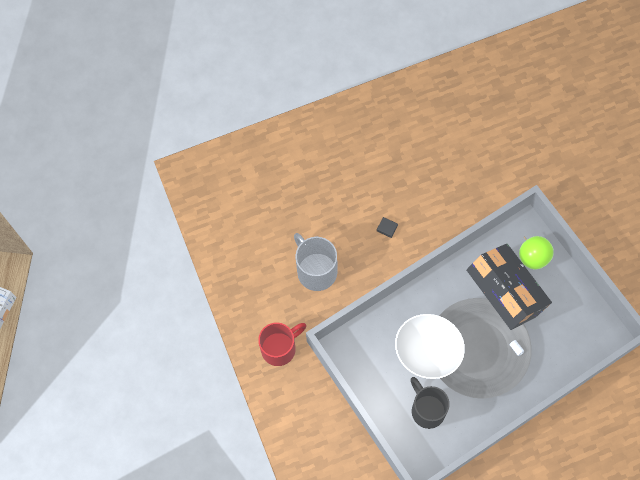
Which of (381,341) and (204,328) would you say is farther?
(204,328)

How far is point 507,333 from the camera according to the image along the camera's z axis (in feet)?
7.89

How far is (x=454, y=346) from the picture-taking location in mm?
2360

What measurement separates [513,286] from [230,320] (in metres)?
0.61

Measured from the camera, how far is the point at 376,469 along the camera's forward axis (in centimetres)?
232.4

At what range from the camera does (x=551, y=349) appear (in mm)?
2399

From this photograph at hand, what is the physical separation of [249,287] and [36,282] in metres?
0.93

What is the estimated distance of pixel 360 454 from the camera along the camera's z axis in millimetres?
2335

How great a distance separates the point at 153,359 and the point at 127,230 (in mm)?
385

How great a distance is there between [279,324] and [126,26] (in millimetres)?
1432

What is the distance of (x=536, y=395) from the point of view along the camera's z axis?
2.37 m

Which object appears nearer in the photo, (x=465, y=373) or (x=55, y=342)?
(x=465, y=373)

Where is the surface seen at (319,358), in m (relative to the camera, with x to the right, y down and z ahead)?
(-0.001, 0.251, 2.383)

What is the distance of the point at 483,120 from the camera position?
2584mm

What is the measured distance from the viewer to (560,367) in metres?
2.39

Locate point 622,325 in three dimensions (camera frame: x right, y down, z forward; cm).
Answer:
(64.9, 18.4, 241.4)

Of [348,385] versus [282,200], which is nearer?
[348,385]
